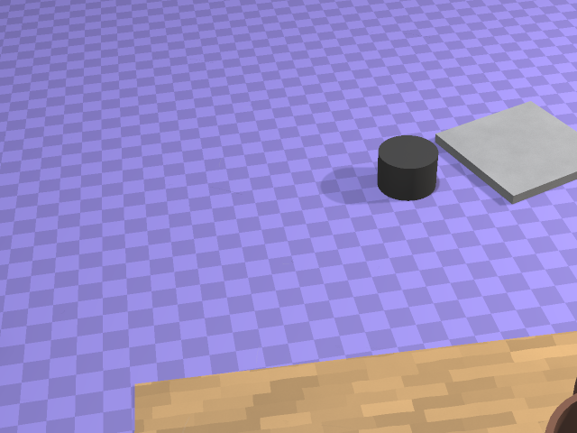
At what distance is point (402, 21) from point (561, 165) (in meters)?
0.261

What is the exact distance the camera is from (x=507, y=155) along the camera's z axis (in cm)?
63.7

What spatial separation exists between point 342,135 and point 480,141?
102mm

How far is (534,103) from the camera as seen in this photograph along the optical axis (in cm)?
69.0

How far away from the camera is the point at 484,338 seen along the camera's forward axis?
508 millimetres

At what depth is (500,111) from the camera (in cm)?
68.3

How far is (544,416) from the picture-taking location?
46.3 cm

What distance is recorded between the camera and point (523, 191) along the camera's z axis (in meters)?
0.603

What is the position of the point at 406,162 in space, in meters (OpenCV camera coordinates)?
(0.079, -0.036, 0.600)

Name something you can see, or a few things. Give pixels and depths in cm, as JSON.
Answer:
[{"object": "tile", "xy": [523, 152], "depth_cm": 63.9}, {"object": "cylinder", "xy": [407, 168], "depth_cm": 59.5}]

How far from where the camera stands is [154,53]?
794 millimetres

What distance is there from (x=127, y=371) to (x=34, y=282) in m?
0.103

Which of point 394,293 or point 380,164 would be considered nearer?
point 394,293

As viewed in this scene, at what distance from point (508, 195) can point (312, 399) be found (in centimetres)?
21.7

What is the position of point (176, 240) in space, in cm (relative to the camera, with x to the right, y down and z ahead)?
(-7.4, 1.6, 58.7)

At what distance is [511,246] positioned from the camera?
1.869ft

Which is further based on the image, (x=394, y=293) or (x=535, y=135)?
(x=535, y=135)
